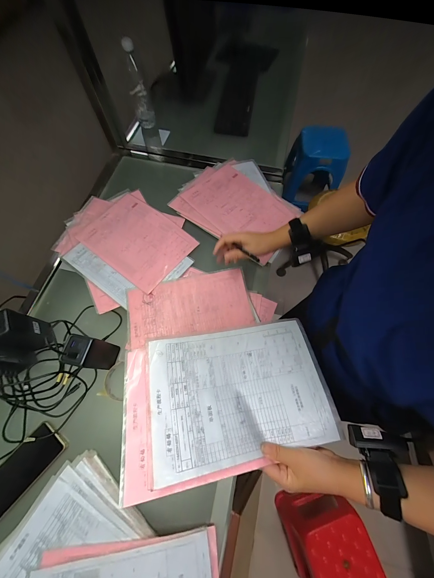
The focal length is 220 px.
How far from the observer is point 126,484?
0.300m

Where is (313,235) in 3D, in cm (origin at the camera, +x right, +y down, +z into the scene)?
(19.7, -11.0, 45.0)

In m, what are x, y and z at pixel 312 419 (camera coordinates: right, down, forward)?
(0.159, 0.218, 0.368)

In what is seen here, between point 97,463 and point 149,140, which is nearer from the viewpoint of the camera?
point 97,463

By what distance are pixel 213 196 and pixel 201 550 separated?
0.822 meters

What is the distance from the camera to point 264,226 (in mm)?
666

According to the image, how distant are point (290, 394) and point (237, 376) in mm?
98

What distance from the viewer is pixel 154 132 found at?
851 millimetres

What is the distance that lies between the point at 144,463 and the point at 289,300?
1432mm

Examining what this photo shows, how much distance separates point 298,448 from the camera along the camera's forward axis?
1.151ft

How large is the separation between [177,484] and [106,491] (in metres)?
0.228

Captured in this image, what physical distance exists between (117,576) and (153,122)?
120.1cm

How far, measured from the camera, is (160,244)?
2.043 feet

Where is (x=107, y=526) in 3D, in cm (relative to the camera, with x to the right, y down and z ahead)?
(-19.6, 42.6, 39.4)

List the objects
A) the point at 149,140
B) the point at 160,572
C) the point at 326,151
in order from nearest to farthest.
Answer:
1. the point at 160,572
2. the point at 149,140
3. the point at 326,151

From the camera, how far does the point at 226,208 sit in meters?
0.686

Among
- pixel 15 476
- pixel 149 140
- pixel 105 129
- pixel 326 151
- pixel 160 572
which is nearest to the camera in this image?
pixel 160 572

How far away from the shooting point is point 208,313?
55.9 centimetres

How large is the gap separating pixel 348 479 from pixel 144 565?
0.375 metres

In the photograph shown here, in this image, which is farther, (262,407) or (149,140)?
(149,140)

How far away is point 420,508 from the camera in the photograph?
26.2cm

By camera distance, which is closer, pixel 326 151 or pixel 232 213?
pixel 232 213

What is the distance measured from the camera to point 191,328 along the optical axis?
0.542m
